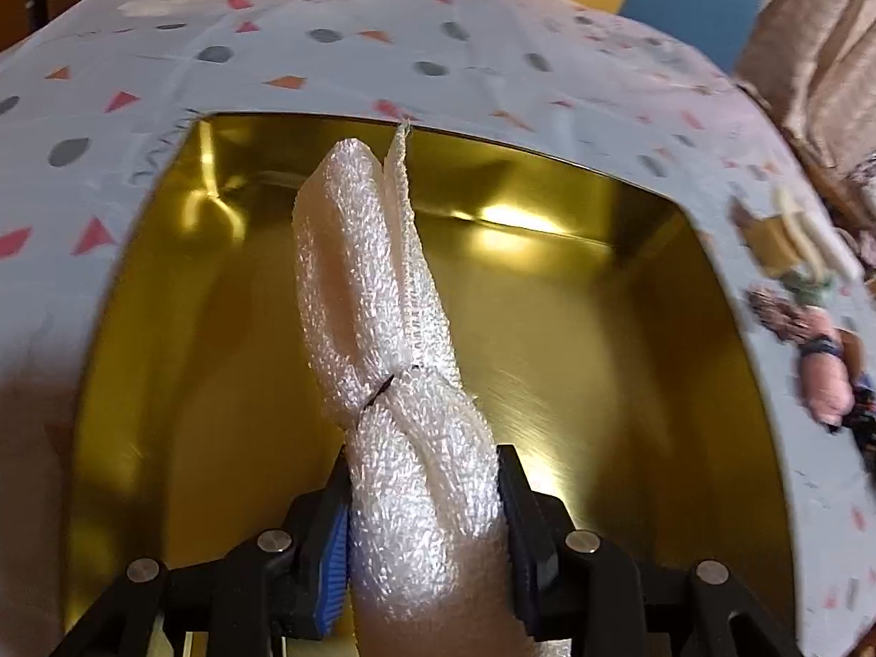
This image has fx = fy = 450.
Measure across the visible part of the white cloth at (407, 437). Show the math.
Physical size ≈ 3.4 cm
Edge pixels: (346, 451), (485, 421)
Size in pixels = √((485 - 346)² + (451 - 421)²) = 142 px
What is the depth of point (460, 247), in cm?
23.4
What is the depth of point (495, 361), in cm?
20.7
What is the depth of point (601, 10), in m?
0.697
